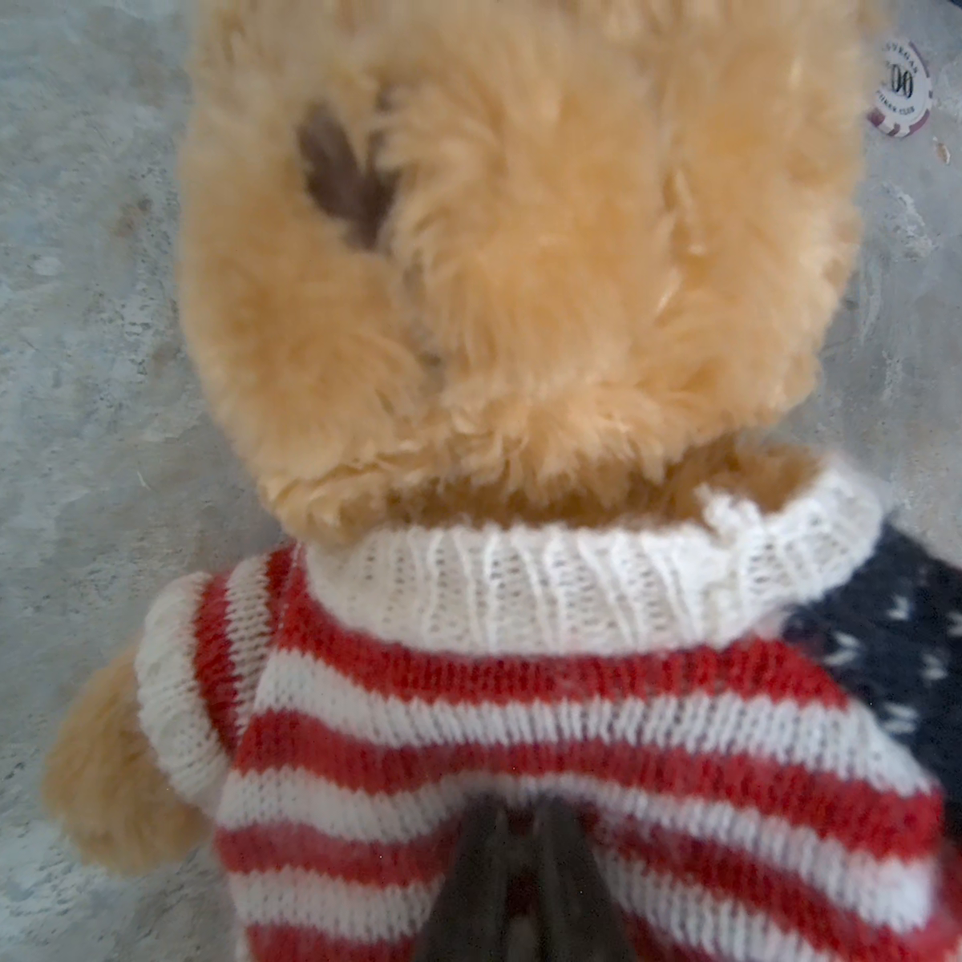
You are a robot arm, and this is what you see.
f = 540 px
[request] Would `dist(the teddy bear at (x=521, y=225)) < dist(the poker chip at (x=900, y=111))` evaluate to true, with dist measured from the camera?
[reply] Yes.
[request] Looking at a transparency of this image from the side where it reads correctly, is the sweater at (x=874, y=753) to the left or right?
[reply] Right.
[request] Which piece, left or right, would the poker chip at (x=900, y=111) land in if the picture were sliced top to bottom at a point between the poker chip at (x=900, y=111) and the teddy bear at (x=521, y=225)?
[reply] Right.
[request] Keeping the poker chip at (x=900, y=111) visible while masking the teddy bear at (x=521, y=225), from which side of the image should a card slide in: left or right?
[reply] Left.
